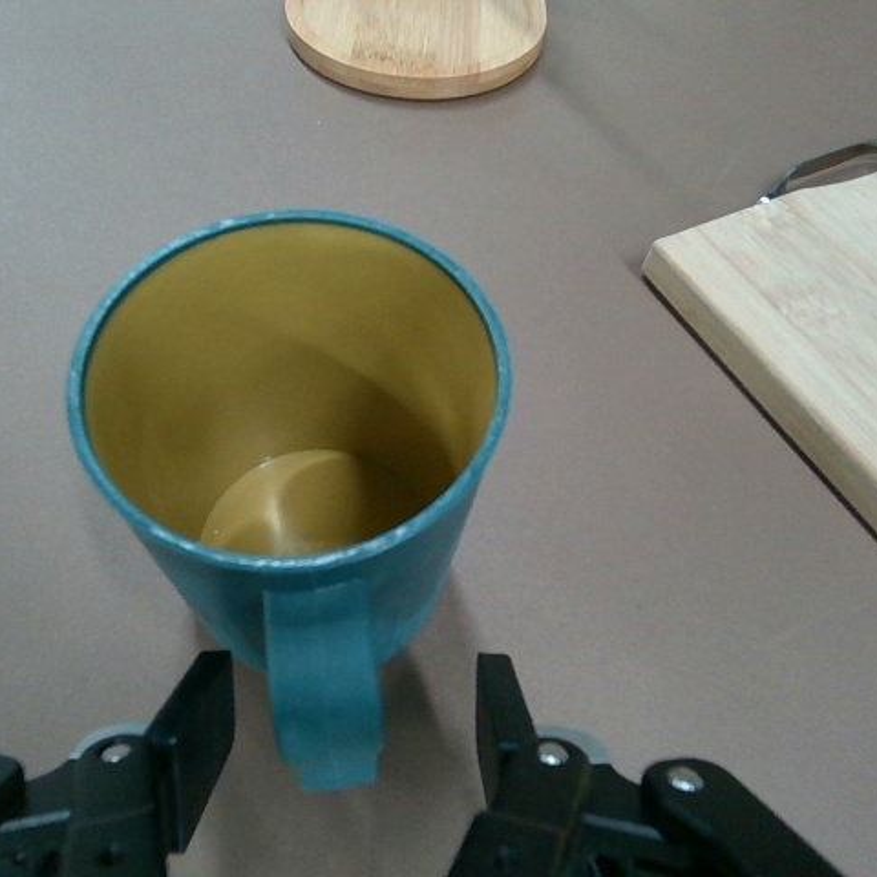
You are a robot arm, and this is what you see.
Question: What does the handle near column 320, row 653 measure across?
Answer: 0.7 inches

Question: For this image, determine the depth of the cup.
(A) 7.9 inches
(B) 20.5 inches
(C) 4.9 inches
(D) 12.8 inches
Answer: (A)

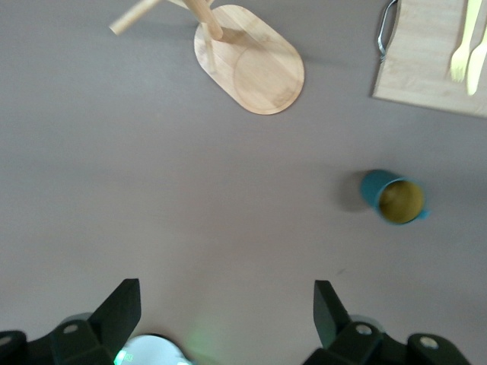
Question: What does the cup measure across?
(A) 4.6 inches
(B) 2.4 inches
Answer: (A)

Question: For this image, determine the depth of the handle near column 384, row 15.
(A) 20.0 inches
(B) 13.4 inches
Answer: (A)

